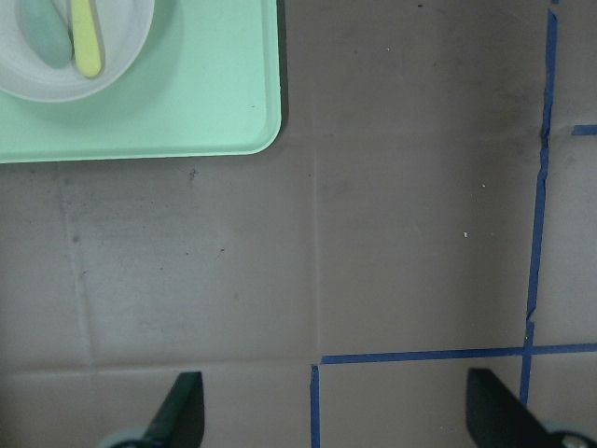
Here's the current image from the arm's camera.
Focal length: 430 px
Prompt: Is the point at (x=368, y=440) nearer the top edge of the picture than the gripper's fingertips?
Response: No.

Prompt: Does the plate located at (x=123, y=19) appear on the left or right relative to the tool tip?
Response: In the photo, the plate located at (x=123, y=19) is found to the left of the gripper.

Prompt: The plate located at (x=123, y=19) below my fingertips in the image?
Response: No.

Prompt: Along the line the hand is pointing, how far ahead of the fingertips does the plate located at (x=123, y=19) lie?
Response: Counting only the direction the gripper points, the plate located at (x=123, y=19) is ahead of the jaw tips by 25.3cm.

